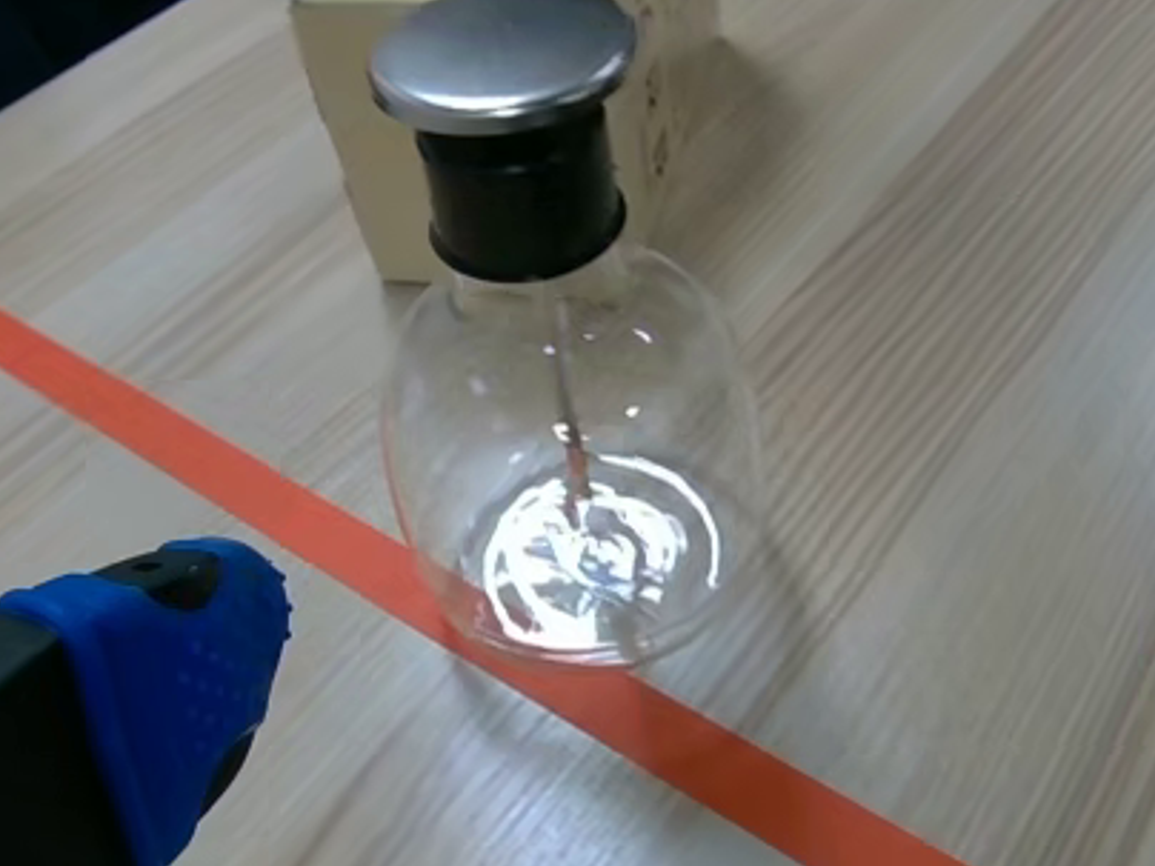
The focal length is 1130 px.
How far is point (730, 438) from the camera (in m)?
0.26
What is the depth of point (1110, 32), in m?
0.44
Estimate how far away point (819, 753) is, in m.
0.27
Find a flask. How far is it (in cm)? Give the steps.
Pixel: (567, 410)
Edges: (405, 329), (722, 317)
Span in the image = √((722 - 405)² + (329 - 317)²) = 317 px
Physical span ≈ 7.2 cm
Depth = focal length · physical span / span in the image = 1130 · 7.2 / 317 = 25.7 cm
